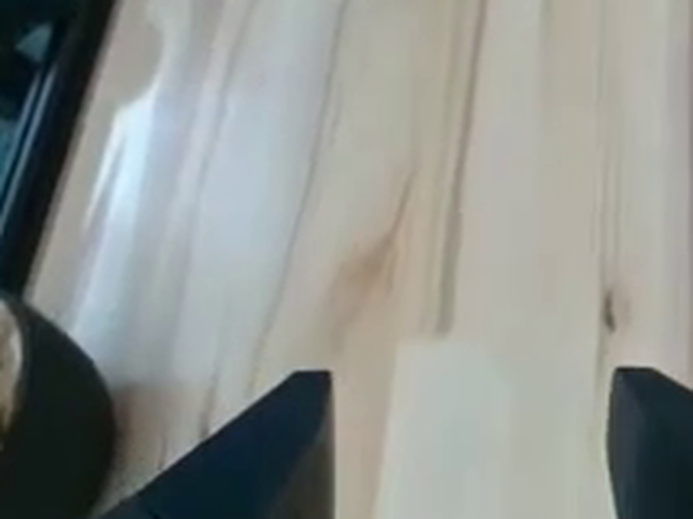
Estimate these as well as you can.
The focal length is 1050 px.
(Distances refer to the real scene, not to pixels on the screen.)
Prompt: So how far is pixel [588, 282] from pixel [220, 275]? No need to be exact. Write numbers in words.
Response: sixteen centimetres

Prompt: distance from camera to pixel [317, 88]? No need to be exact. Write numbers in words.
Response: forty-one centimetres

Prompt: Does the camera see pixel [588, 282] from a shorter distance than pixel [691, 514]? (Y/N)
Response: N

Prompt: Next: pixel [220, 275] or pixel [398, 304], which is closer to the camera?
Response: pixel [398, 304]

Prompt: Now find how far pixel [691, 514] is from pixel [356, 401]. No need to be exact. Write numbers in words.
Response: twenty-five centimetres

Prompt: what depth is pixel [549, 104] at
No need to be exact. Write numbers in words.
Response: thirty-three centimetres

